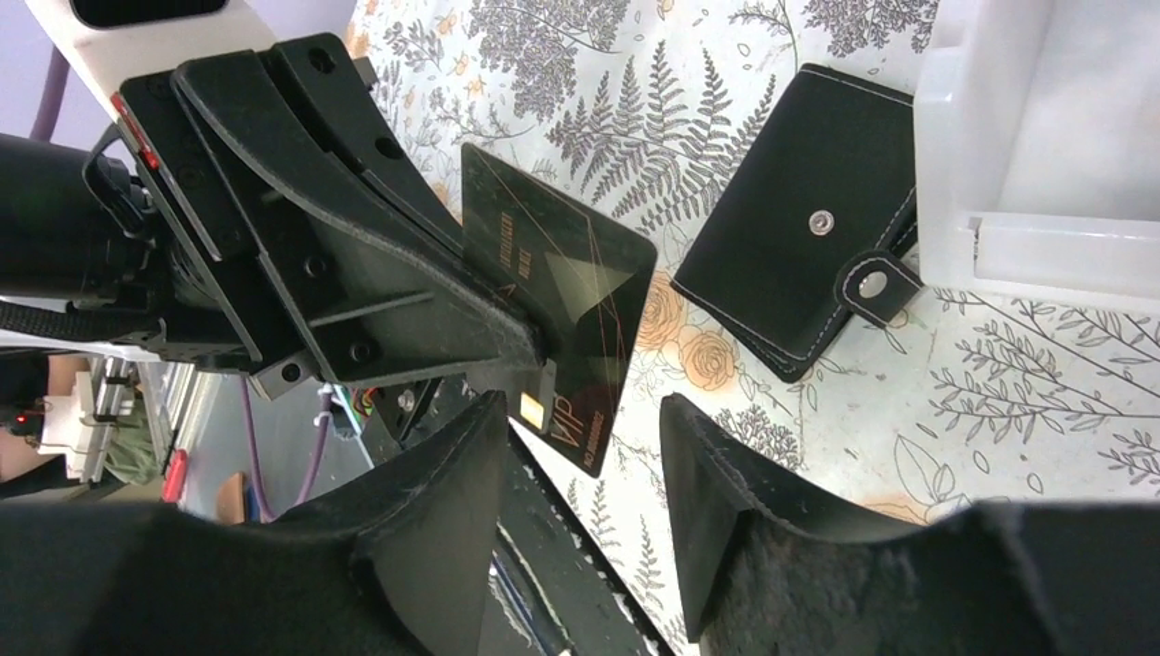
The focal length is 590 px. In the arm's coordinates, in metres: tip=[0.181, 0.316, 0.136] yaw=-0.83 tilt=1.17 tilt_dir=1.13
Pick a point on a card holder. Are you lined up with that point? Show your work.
Card holder: at (791, 265)
Spot straight below the gripper: (582, 407)
Error right in the picture ≈ 0.010 m
Error up in the picture ≈ 0.055 m
Picture right, in the arm's axes = (cos(yaw), sin(yaw)) = (cos(-0.83), sin(-0.83)) = (0.675, -0.738)
Picture up, in the arm's axes = (-sin(yaw), cos(yaw)) = (0.738, 0.675)
Move = error right × picture right + error up × picture up = 0.010 × (0.675, -0.738) + 0.055 × (0.738, 0.675) = (0.047, 0.030) m
New position = tip + move = (0.181, 0.316) + (0.047, 0.030) = (0.228, 0.346) m
Distance to move = √(0.047² + 0.030²) = 0.056 m
Lined up (within 0.02 m)? 0.056 ≥ 0.02, so no
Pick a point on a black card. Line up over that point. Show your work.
Black card: at (561, 258)
Spot straight below the gripper: (582, 407)
Error right in the picture ≈ 0.012 m (as if seen from straight overhead; perspective puts the point's pixel left of the landing spot)
Error up in the picture ≈ 0.032 m
Picture right, in the arm's axes = (cos(yaw), sin(yaw)) = (cos(-0.83), sin(-0.83)) = (0.675, -0.738)
Picture up, in the arm's axes = (-sin(yaw), cos(yaw)) = (0.738, 0.675)
Move = error right × picture right + error up × picture up = 0.012 × (0.675, -0.738) + 0.032 × (0.738, 0.675) = (0.032, 0.013) m
New position = tip + move = (0.181, 0.316) + (0.032, 0.013) = (0.213, 0.329) m
Distance to move = √(0.032² + 0.013²) = 0.035 m
Already lined up (within 0.02 m)? 0.035 ≥ 0.02, so no
